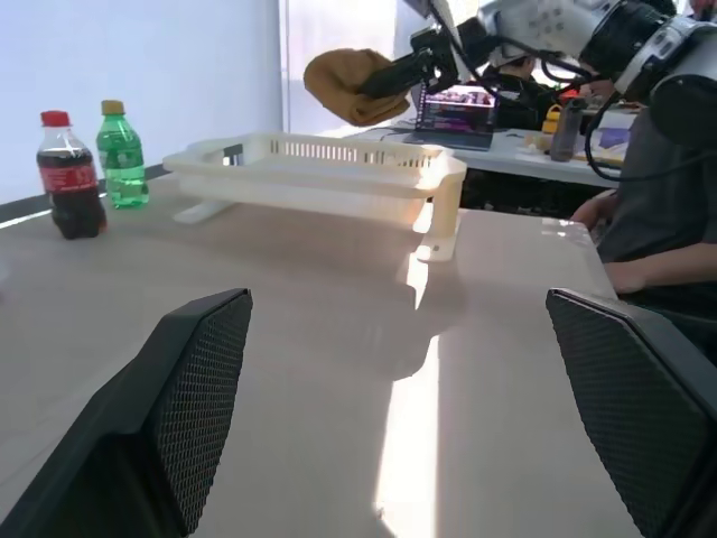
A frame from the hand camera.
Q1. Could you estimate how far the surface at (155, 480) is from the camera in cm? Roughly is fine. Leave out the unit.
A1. 6

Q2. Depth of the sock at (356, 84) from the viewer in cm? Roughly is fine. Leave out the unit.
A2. 47

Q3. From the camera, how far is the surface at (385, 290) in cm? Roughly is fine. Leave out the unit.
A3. 46

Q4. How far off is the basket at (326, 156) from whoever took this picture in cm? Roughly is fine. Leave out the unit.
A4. 72

